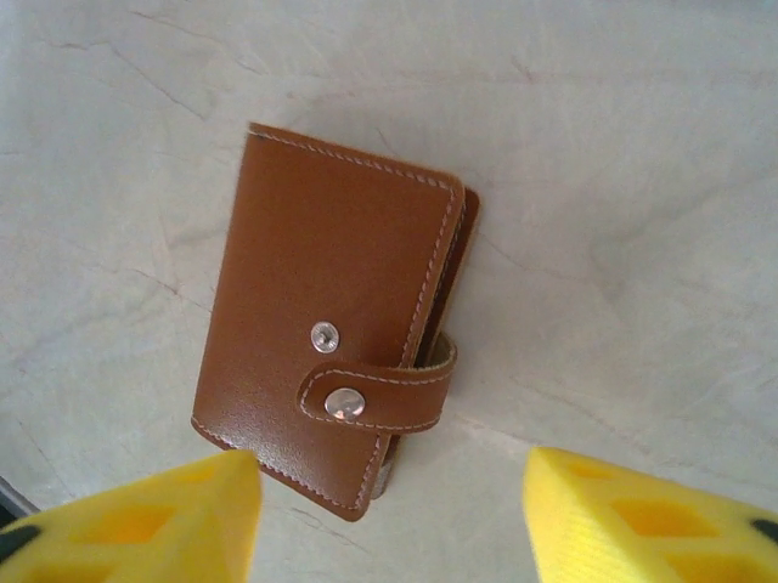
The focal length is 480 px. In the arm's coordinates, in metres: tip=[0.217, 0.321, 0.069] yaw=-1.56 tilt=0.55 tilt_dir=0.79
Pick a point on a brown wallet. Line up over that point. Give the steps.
Brown wallet: at (338, 345)
Where the gripper would land: (450, 408)
Error right in the image ≈ -0.031 m
Error up in the image ≈ 0.017 m
Image right, in the arm's axes = (cos(yaw), sin(yaw)) = (cos(-1.56), sin(-1.56)) = (0.011, -1.000)
Image up, in the arm's axes = (-sin(yaw), cos(yaw)) = (1.000, 0.011)
Move = error right · image right + error up · image up = -0.031 · (0.011, -1.000) + 0.017 · (1.000, 0.011) = (0.017, 0.031) m
New position = tip + move = (0.217, 0.321) + (0.017, 0.031) = (0.234, 0.352) m
Distance to move = √(0.017² + 0.031²) = 0.035 m
Lined up already (within 0.02 m)? 0.035 ≥ 0.02, so no
